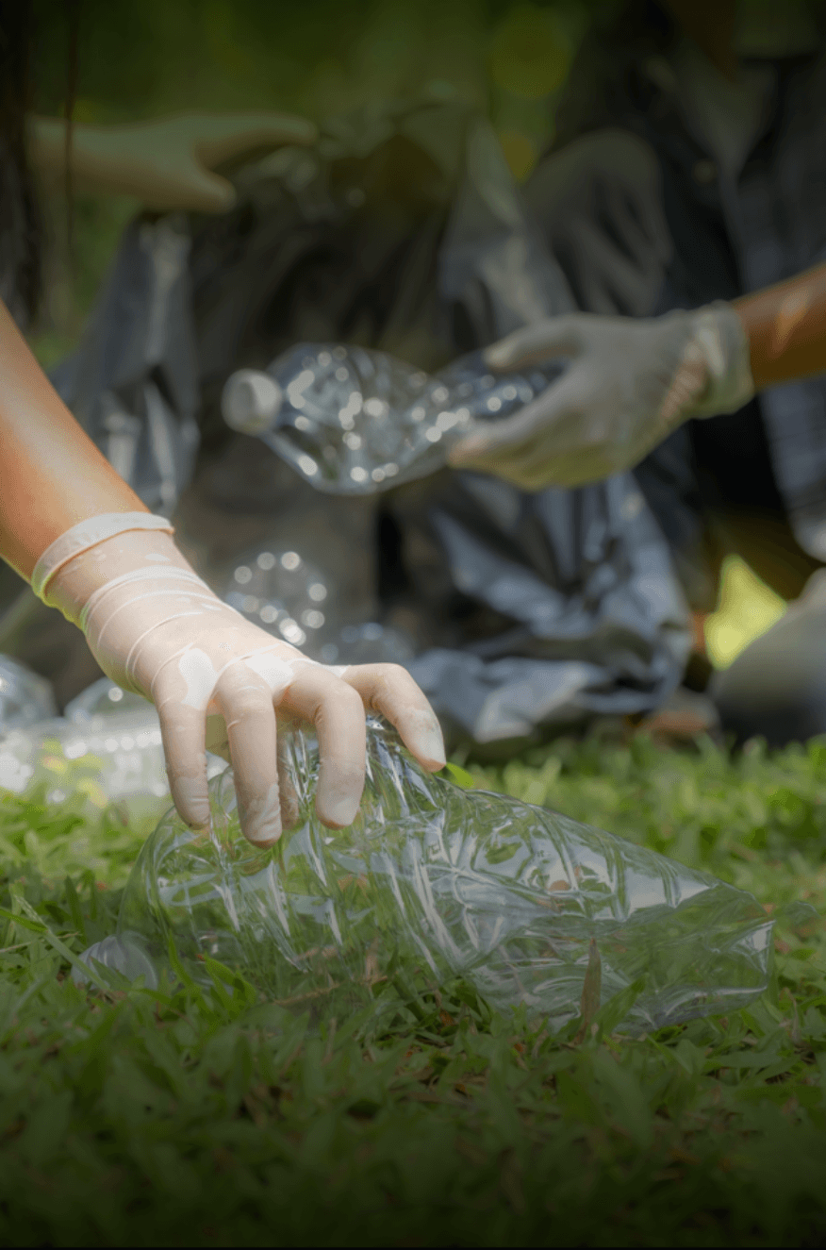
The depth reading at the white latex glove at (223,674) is 494 millimetres.
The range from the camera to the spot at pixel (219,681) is 494 millimetres.
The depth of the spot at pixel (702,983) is 481 millimetres.
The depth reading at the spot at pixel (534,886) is 493 millimetres.
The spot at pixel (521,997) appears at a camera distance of 481 millimetres.
